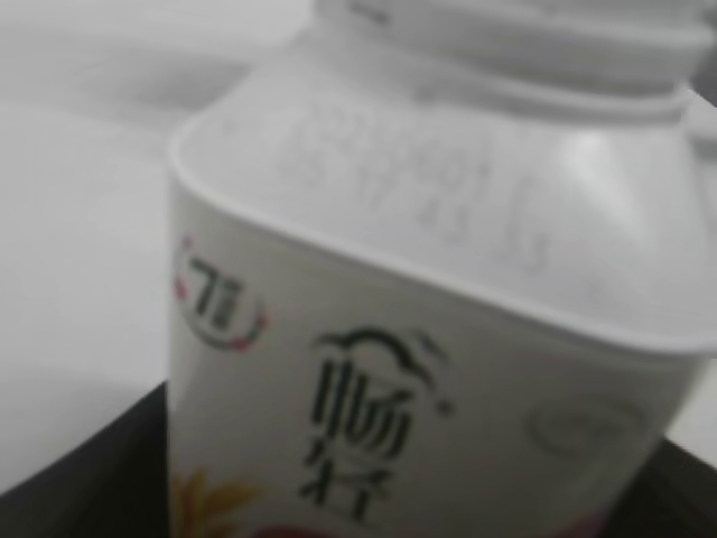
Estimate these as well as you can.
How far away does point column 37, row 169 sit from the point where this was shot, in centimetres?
Point column 37, row 169 appears at a camera distance of 22.0 cm.
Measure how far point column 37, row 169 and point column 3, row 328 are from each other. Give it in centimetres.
The vector from point column 37, row 169 to point column 3, row 328 has a length of 7.5 cm.
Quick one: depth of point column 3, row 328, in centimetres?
The distance from the camera to point column 3, row 328 is 17.3 cm.
